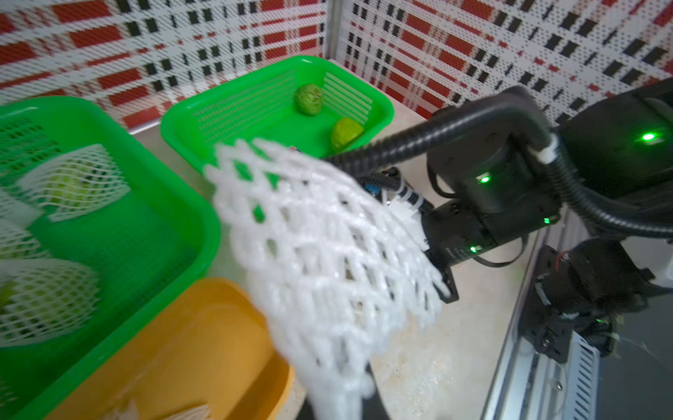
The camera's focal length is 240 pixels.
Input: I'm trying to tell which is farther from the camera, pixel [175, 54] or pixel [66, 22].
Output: pixel [175, 54]
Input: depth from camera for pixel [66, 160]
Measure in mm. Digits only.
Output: 317
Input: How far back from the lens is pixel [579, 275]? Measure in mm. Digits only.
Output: 334
